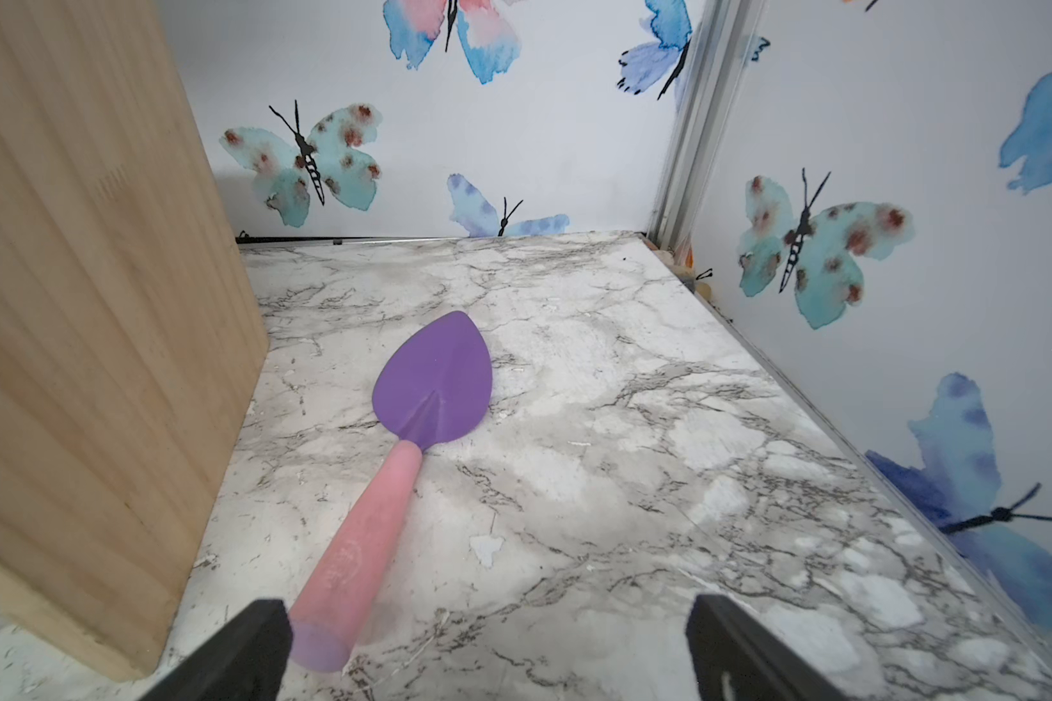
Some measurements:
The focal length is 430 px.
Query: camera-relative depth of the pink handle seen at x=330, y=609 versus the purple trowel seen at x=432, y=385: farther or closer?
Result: closer
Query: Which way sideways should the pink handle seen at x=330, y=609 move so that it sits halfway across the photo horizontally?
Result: right
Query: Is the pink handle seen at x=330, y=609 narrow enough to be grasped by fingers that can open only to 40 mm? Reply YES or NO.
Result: YES
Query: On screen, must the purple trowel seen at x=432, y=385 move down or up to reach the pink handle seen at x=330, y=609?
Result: down
